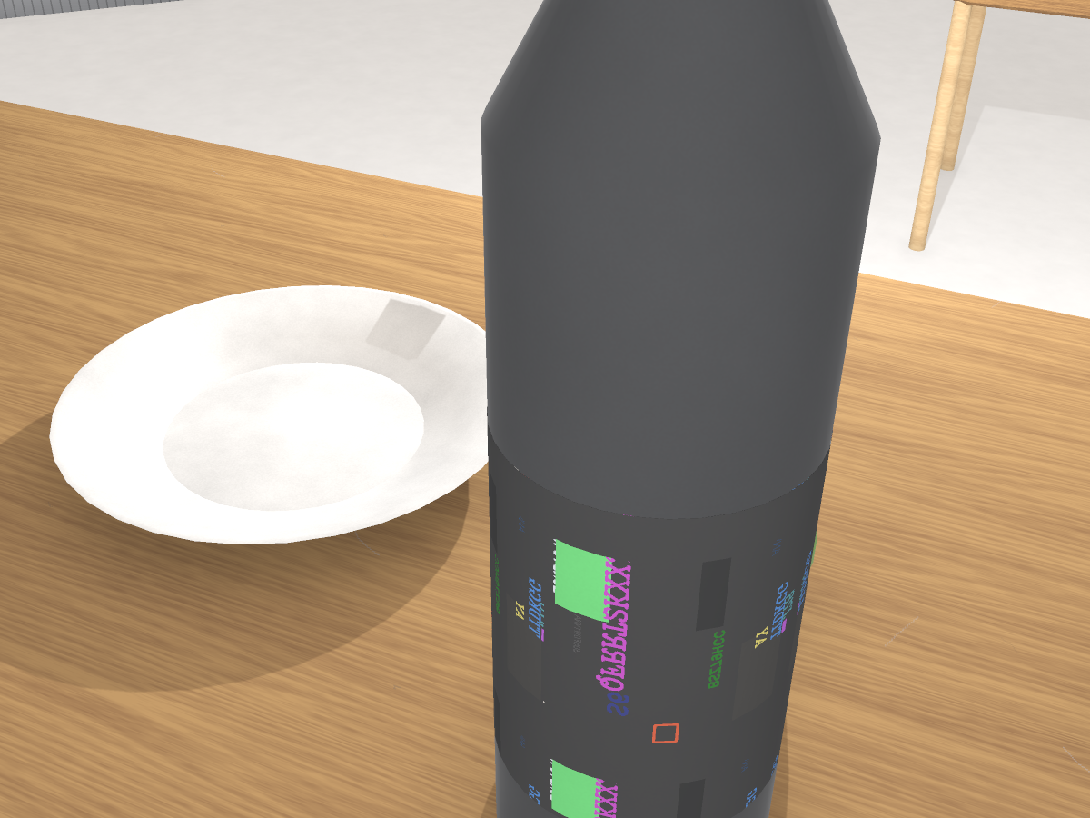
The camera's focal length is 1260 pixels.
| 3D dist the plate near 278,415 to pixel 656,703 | 31.5 cm. |
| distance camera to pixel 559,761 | 34.4 cm. |
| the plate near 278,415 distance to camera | 58.6 cm. |
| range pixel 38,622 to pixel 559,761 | 23.8 cm. |
